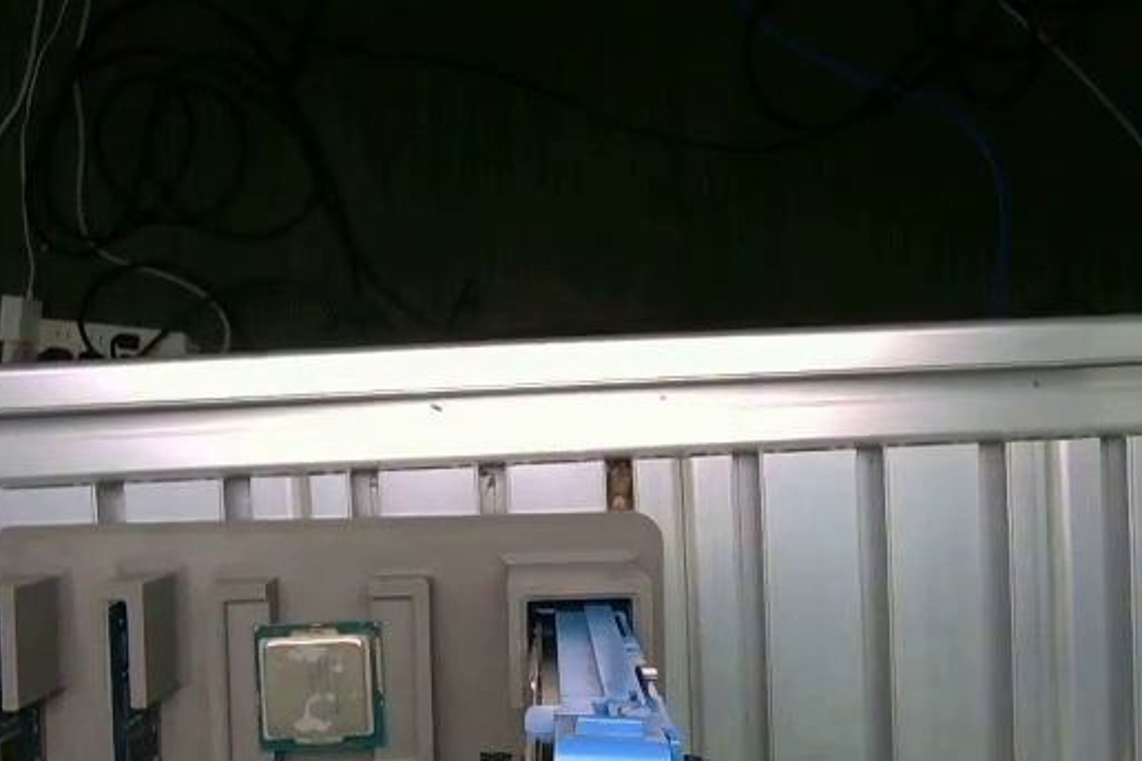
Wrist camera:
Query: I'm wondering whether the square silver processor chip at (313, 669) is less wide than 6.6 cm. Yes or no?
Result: Yes
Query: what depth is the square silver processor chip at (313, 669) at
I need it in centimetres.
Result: Approximately 25.3 cm
